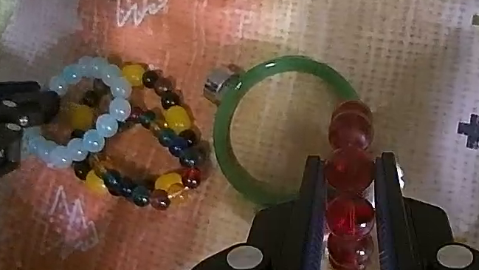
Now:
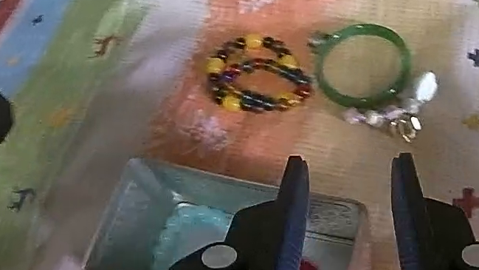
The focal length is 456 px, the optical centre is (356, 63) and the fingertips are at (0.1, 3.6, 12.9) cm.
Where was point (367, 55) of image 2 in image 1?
[297, 110]
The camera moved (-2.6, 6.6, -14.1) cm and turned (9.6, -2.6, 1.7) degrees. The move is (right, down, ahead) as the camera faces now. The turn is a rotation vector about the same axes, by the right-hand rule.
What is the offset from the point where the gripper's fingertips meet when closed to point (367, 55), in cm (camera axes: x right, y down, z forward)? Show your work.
Match in image 1: (297, 110)
Lens distortion: small
Corrected for the turn = (297, 110) rotated by (-9.6, 2.6, -1.7) degrees = (319, 190)
Shift in y = 190 - 55 = 135 px
Pixels from centre = 190 - 63 = 127 px
Depth = (focal length * move down - pixels from centre * move ahead) / shift = (456 * 6.6 - 127 * (-14.1)) / 135 = (3009.6 - (-1790.7)) / 135 = 4800.3 / 135 = 35.6 cm
Right of the camera = (x - centre x) * depth / focal length = (367 - 356) * 35.6 / 456 = 0.9 cm
Down from the camera = (y - centre y) * depth / focal length = (55 - 63) * 35.6 / 456 = -0.6 cm
From the fingertips = (right, down, depth) - fingertips = (0.9, -0.6, 35.6) - (0.1, 3.6, 12.9) = (0.8, -4.2, 22.7) cm
If I closed now, would that point be between the fingertips? no
